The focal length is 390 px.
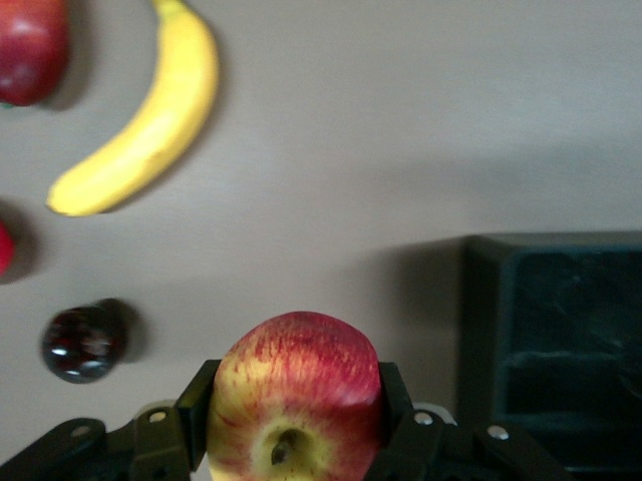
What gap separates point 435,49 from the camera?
29.5 cm

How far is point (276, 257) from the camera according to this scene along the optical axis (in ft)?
1.076

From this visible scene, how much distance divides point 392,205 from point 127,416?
30.9 cm

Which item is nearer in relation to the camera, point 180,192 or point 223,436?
point 223,436

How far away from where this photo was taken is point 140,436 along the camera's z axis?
0.336 feet

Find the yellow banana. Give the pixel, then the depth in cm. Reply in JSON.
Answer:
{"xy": [151, 120], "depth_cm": 27.3}

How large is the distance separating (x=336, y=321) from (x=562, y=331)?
27.0cm

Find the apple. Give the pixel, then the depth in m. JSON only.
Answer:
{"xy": [296, 395], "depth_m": 0.124}

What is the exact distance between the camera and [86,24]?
298mm

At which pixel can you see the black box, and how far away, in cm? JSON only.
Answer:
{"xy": [562, 341], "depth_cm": 33.4}

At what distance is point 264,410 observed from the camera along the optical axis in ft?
0.404

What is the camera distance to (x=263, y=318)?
0.338m

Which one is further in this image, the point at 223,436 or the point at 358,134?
the point at 358,134

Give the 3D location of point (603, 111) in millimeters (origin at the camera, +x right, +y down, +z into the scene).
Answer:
(217, -104, 299)

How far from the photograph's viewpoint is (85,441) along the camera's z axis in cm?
10.1

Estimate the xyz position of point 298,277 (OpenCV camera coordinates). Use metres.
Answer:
(-0.022, 0.027, 0.331)

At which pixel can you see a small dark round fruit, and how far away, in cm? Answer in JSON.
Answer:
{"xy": [83, 341], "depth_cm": 29.4}

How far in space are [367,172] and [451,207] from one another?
0.075m

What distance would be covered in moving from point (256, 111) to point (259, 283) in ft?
0.461

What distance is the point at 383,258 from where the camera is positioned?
0.326m

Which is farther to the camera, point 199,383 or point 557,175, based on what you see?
point 557,175
